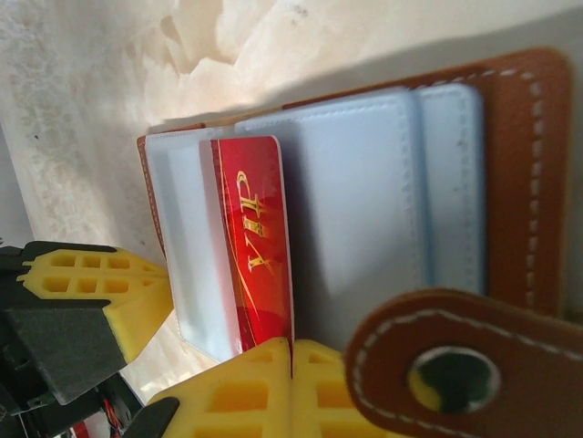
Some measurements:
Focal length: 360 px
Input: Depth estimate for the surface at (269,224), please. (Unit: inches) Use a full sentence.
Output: The camera sees the surface at (269,224) at a depth of 4 inches.
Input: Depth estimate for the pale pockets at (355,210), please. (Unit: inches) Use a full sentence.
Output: The camera sees the pale pockets at (355,210) at a depth of 3 inches.
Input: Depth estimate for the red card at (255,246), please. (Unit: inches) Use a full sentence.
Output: The camera sees the red card at (255,246) at a depth of 4 inches.
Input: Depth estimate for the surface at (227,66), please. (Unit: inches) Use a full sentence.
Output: The camera sees the surface at (227,66) at a depth of 4 inches.
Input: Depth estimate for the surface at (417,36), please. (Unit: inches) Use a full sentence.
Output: The camera sees the surface at (417,36) at a depth of 3 inches.
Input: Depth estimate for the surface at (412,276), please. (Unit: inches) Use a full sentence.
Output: The camera sees the surface at (412,276) at a depth of 3 inches.
